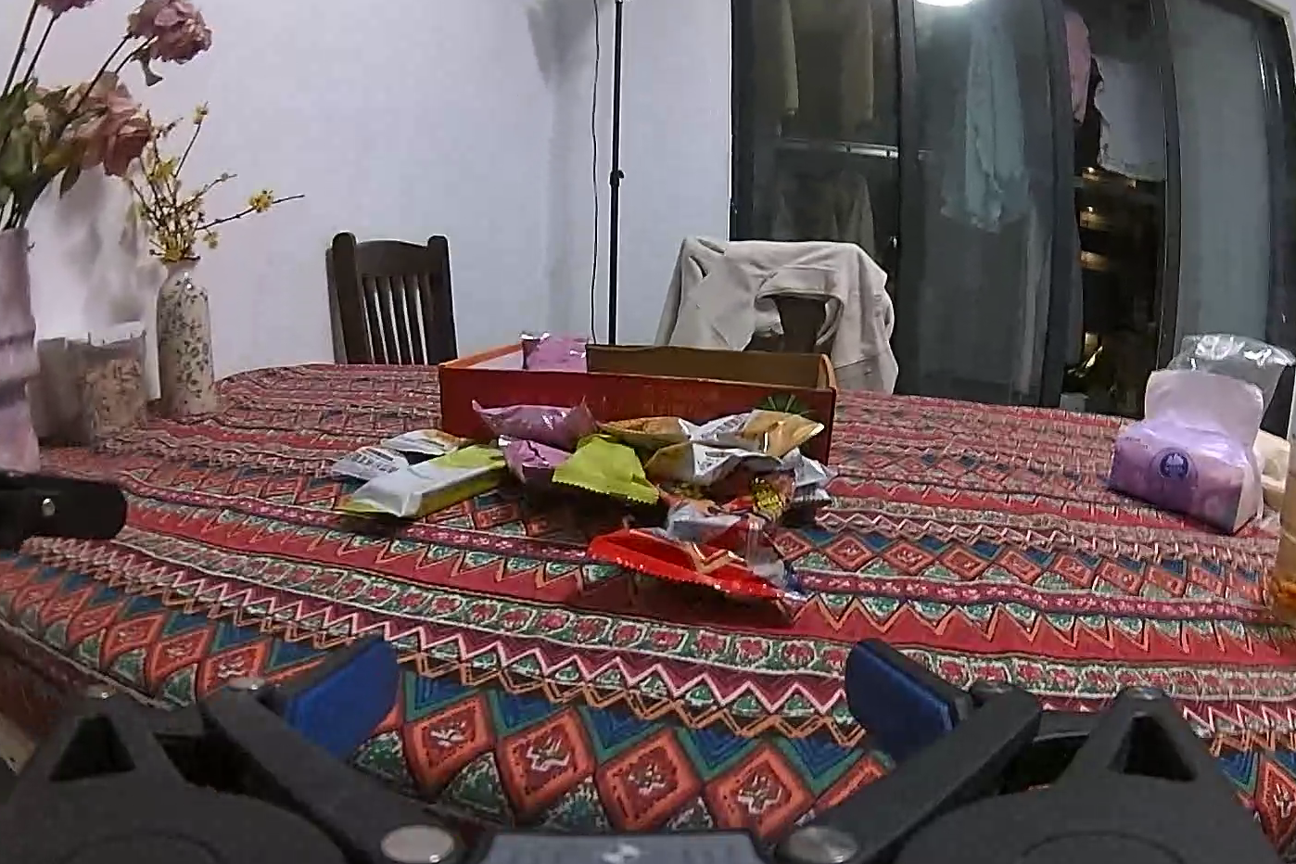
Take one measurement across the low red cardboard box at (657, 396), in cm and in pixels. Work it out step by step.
Real span ≈ 32.4 cm
Edge pixels: (439, 382), (834, 408)
Span in pixels = sqrt((834 - 439)^2 + (408 - 382)^2) = 396 px
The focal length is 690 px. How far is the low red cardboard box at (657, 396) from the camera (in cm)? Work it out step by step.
Depth = focal length * real span / span in pixels = 690 * 32.4 / 396 = 56.5 cm
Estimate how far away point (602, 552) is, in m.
0.316
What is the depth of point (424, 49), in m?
1.295
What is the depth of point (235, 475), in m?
0.499
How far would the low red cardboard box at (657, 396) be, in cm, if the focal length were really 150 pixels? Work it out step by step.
Depth = focal length * real span / span in pixels = 150 * 32.4 / 396 = 12.3 cm
